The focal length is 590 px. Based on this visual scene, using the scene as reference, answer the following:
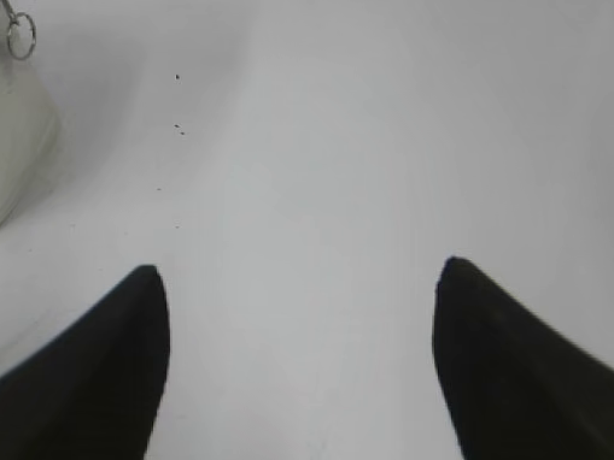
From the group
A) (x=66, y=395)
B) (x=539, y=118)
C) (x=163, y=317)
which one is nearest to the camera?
(x=66, y=395)

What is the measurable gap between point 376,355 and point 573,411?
0.986 ft

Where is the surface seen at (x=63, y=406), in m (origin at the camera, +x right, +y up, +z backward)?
(-0.030, -0.021, -0.074)

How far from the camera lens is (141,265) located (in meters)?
0.406

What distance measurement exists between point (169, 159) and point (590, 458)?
0.422 metres

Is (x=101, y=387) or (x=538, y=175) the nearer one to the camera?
(x=101, y=387)

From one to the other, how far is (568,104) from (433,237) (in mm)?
179

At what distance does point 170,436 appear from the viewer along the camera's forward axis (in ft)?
1.132

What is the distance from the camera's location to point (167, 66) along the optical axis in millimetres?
513

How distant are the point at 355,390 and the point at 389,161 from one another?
0.581ft

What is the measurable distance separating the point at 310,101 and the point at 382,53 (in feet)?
0.289

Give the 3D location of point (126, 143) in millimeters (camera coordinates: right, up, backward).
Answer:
(-143, 68, -465)

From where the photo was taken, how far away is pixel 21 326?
38.3cm

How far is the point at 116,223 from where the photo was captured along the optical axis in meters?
0.424

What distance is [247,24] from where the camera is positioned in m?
0.544

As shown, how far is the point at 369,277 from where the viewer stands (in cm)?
39.6

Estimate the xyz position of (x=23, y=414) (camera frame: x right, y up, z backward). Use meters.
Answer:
(-0.034, -0.022, -0.073)

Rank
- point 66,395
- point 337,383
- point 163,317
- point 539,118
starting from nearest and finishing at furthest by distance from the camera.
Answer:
point 66,395 → point 163,317 → point 337,383 → point 539,118

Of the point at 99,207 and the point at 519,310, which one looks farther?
the point at 99,207

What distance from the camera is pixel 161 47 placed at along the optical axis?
1.732ft

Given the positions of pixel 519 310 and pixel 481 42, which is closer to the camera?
pixel 519 310

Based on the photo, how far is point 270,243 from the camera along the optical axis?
16.21 inches

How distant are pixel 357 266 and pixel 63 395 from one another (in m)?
0.330
